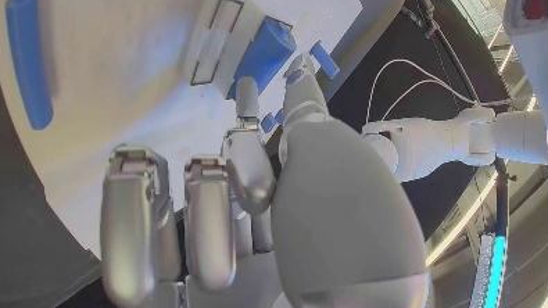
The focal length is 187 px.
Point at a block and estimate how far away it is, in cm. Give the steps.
Pixel: (267, 54)
Opposite edges: (245, 54), (276, 72)
Apparent size = sqrt((276 - 245)^2 + (72 - 54)^2) = 36 px
Physical size ≈ 2.5 cm
Distance = focal length * physical size / apparent size = 187 * 2.5 / 36 = 13.0 cm
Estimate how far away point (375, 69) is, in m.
0.657
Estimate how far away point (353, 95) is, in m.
0.723
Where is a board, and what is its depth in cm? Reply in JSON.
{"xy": [219, 40], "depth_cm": 10.8}
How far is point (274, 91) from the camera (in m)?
0.249
